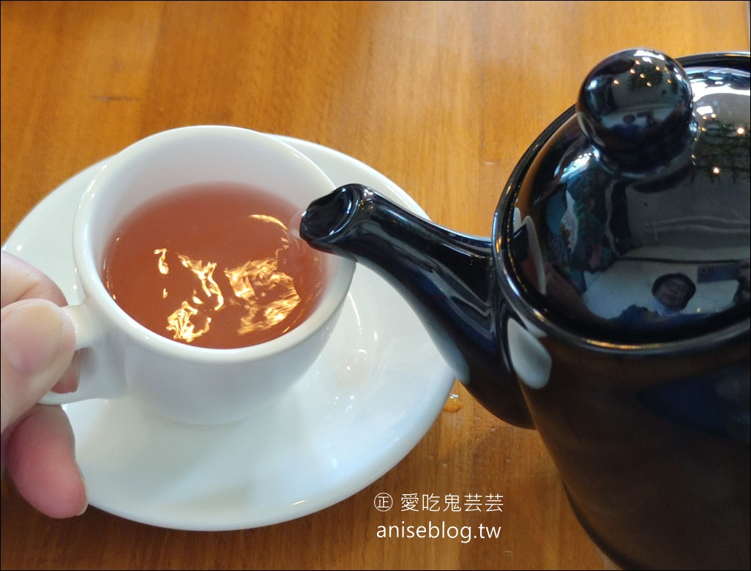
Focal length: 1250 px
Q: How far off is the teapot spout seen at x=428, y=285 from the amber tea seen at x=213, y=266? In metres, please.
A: Approx. 0.076 m
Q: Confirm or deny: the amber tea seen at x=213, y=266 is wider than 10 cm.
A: Nope
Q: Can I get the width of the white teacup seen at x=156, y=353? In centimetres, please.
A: Approx. 8.4 cm
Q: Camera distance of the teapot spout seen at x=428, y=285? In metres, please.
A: Approx. 0.333 m
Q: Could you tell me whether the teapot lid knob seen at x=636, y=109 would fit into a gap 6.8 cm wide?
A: Yep
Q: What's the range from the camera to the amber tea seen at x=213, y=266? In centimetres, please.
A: Approx. 37.6 cm
